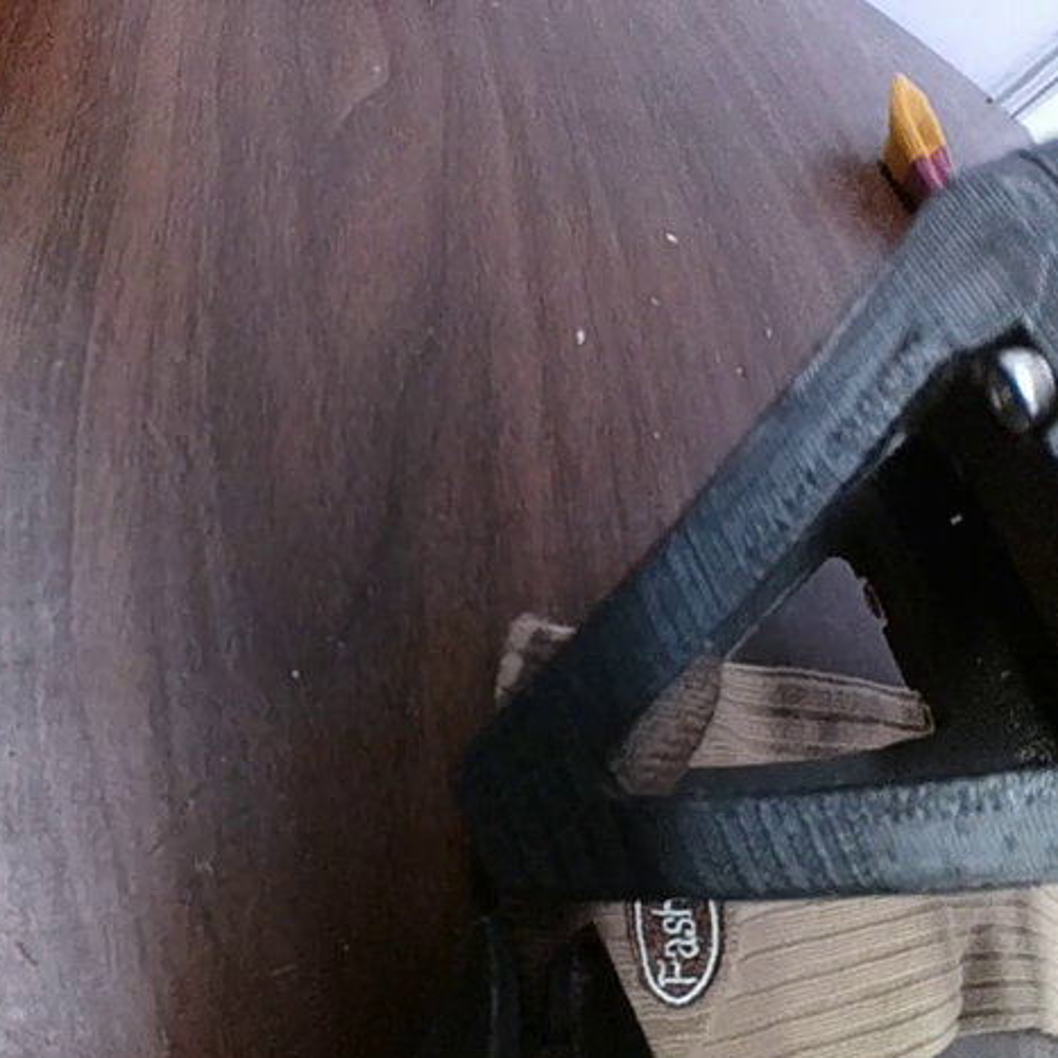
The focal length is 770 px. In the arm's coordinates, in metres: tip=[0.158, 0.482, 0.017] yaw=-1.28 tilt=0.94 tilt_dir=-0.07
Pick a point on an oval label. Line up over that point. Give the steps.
Oval label: at (676, 934)
Going straight down, the gripper lands at: (516, 947)
Offset right in the image ≈ 0.027 m
Offset up in the image ≈ -0.001 m
Image right, in the arm's axes = (cos(yaw), sin(yaw)) = (cos(-1.28), sin(-1.28)) = (0.287, -0.958)
Image up, in the arm's axes = (-sin(yaw), cos(yaw)) = (0.958, 0.287)
Move = offset right × image right + offset up × image up = 0.027 × (0.287, -0.958) + (-0.001) × (0.958, 0.287) = (0.007, -0.026) m
New position = tip + move = (0.158, 0.482) + (0.007, -0.026) = (0.165, 0.456) m
Distance to move = √(0.007² + (-0.026)²) = 0.027 m
Lined up to begin with (within 0.02 m)? 0.027 ≥ 0.02, so no
